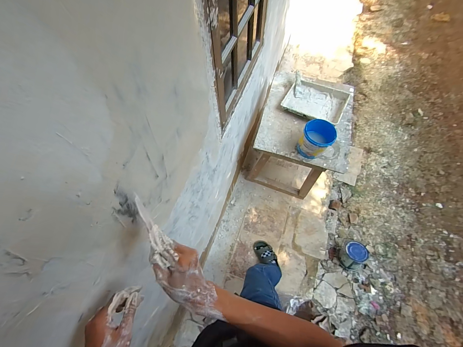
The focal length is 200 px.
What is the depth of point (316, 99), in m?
1.26
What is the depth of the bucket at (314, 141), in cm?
111.5
